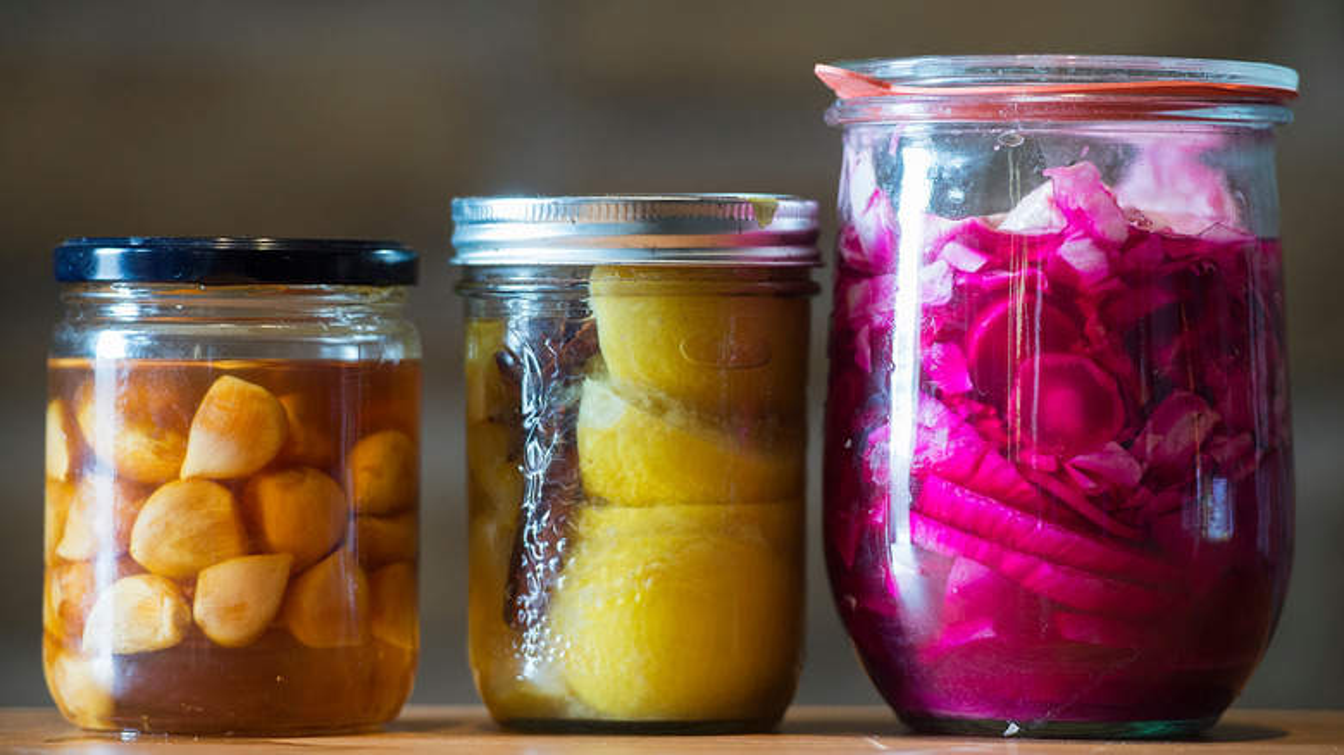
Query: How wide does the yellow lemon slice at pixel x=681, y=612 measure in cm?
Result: 6.1
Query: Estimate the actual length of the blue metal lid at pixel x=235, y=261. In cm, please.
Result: 8.7
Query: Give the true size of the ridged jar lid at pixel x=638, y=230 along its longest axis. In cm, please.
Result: 8.9
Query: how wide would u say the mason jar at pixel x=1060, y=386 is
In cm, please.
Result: 10.8
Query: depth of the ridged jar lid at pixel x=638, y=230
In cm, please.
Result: 63.9
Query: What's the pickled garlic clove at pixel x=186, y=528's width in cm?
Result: 2.1
